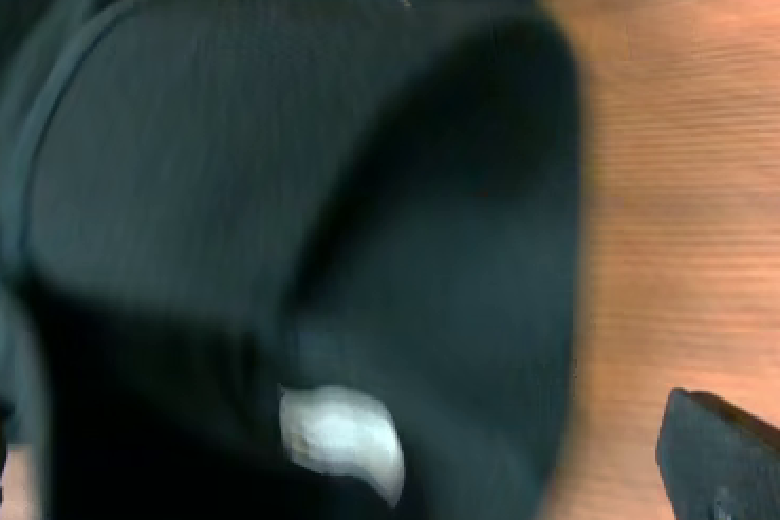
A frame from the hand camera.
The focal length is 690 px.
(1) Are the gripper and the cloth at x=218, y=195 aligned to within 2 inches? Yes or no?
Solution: yes
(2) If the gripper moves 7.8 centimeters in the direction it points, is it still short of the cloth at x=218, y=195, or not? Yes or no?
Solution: no
